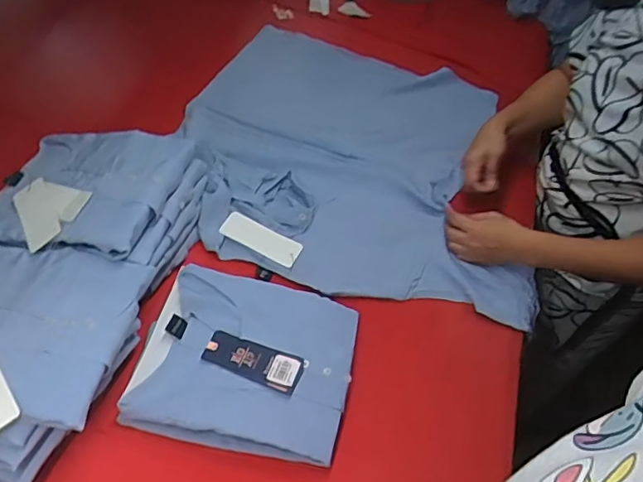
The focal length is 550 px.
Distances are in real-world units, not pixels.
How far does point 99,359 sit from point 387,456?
1.358 feet

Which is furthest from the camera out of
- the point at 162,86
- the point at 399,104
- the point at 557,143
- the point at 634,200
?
the point at 162,86

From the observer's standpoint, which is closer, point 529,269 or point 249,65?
point 529,269

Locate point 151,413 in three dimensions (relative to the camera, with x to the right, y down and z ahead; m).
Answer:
(-0.193, 0.196, 0.623)

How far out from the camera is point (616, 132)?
2.556 feet

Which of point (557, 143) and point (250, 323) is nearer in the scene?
point (250, 323)

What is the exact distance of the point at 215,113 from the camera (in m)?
0.98

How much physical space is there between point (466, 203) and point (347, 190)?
7.51 inches

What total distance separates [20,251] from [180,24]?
0.96 meters

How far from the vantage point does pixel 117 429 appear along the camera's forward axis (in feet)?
2.11

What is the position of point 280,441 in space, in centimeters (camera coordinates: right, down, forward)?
(-4.7, 22.8, 62.4)

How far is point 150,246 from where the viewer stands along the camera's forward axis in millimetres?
675

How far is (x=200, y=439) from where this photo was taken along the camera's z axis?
2.080 feet

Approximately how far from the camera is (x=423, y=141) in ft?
3.33

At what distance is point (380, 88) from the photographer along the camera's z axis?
1.06m

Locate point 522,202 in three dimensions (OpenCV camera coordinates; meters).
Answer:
(0.411, -0.079, 1.125)

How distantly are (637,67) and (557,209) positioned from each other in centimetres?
24.5

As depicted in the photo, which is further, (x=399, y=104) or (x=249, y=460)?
(x=399, y=104)

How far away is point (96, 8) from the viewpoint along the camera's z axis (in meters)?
1.47

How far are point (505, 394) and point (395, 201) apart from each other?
341 mm

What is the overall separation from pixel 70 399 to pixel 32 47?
1.37 metres

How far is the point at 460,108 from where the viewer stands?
109.9cm

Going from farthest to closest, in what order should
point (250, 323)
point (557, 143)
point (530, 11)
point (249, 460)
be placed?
point (530, 11), point (557, 143), point (250, 323), point (249, 460)
